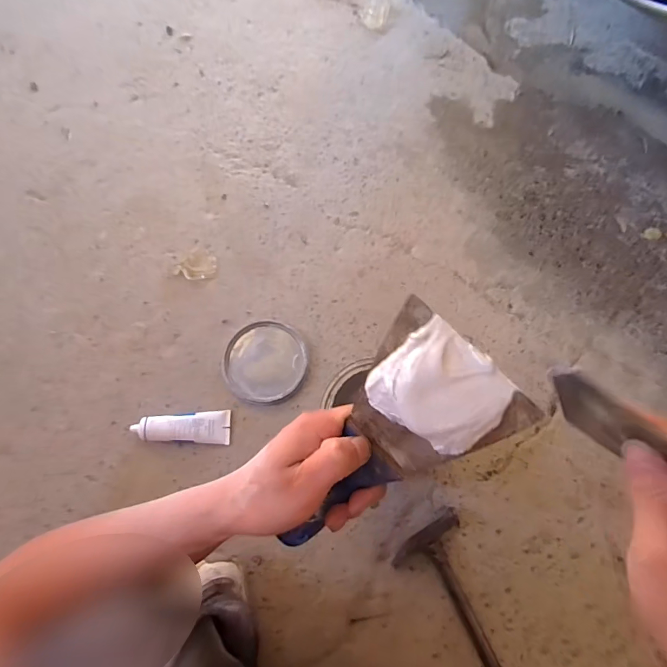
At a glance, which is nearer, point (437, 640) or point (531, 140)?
point (437, 640)

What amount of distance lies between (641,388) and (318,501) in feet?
2.345

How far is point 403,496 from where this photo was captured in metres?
0.668

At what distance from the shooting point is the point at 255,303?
739 mm

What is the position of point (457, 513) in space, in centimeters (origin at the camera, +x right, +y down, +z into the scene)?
(19.3, 28.0, 64.4)

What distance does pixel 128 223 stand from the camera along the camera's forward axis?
2.598 feet

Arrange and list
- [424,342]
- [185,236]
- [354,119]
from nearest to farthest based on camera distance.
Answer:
[424,342] → [185,236] → [354,119]

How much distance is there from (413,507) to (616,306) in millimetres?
533

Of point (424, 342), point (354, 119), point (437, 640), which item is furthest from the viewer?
point (354, 119)

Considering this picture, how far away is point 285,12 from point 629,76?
82.6cm

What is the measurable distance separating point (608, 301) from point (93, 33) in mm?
1234

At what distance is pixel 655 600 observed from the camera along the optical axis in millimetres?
219

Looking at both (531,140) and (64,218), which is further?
(531,140)

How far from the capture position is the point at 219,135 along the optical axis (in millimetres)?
861

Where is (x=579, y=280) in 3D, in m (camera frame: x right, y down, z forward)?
(0.473, -0.103, 0.798)

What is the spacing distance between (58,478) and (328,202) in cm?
66.7

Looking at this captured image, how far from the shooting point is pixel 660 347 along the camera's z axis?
2.490ft

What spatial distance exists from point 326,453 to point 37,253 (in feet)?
2.537

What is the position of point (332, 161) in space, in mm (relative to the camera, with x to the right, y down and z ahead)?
(-2, -352, 849)

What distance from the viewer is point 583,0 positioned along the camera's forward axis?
102.6cm

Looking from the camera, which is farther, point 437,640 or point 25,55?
point 25,55

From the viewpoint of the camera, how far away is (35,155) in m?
0.837

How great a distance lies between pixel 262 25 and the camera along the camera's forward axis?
968 millimetres
